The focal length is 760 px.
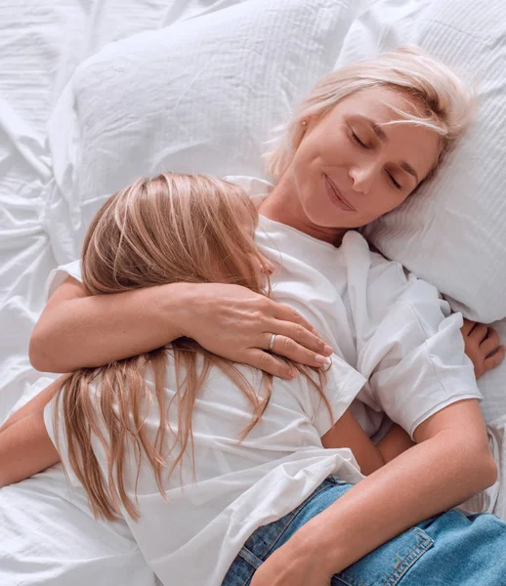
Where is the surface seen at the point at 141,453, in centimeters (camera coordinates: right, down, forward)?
(-16, 23, 107)

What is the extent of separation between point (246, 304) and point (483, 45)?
0.61 meters

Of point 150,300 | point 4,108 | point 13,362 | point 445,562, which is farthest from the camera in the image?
point 4,108

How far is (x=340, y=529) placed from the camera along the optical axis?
101 cm

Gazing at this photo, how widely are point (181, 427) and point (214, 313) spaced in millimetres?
173

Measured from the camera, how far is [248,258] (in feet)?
3.96

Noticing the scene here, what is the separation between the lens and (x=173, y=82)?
150 centimetres

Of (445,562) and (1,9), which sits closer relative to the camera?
(445,562)

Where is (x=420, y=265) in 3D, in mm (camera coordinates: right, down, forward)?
(289, -48, 1308)

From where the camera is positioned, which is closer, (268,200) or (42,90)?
(268,200)

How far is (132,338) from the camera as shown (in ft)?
3.71

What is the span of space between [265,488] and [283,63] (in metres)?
0.84

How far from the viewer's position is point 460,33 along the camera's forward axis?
1.31 meters

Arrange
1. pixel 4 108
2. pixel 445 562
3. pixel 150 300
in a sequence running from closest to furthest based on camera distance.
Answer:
pixel 445 562 < pixel 150 300 < pixel 4 108

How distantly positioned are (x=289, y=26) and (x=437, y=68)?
0.35 m

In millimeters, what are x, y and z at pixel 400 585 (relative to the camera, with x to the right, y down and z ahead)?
(186, 371, 959)

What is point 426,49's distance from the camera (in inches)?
52.6

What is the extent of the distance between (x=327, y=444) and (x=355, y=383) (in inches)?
4.1

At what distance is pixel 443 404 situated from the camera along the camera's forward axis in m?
1.14

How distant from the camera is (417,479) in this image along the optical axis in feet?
3.43

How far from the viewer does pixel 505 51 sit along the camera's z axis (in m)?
1.27

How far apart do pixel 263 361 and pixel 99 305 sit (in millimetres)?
276
